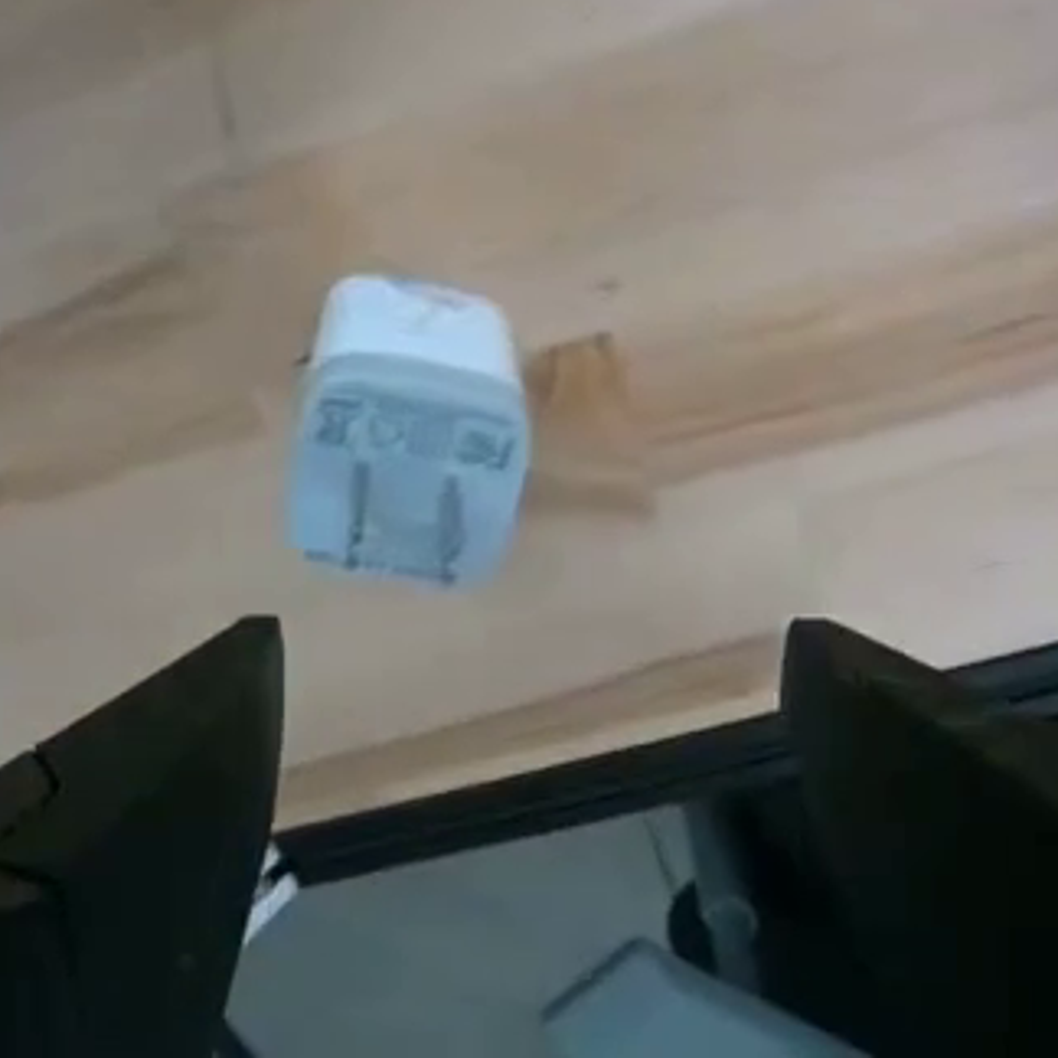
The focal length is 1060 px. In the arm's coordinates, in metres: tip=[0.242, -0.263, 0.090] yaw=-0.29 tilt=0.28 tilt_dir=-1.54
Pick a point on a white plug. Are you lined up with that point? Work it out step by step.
White plug: pixel (409, 468)
Spot straight below the gripper: (489, 436)
Offset right in the image ≈ -0.011 m
Offset up in the image ≈ -0.003 m
Image right, in the arm's axes = (cos(yaw), sin(yaw)) = (cos(-0.29), sin(-0.29)) = (0.958, -0.286)
Image up, in the arm's axes = (-sin(yaw), cos(yaw)) = (0.286, 0.958)
Move = offset right × image right + offset up × image up = -0.011 × (0.958, -0.286) + (-0.003) × (0.286, 0.958) = (-0.011, 0.000) m
Target = tip + move = (0.242, -0.263) + (-0.011, 0.000) = (0.231, -0.263) m
Length of the move = √((-0.011)² + 0.000²) = 0.011 m
Lined up (within 0.02 m)? 0.011 < 0.02, so yes
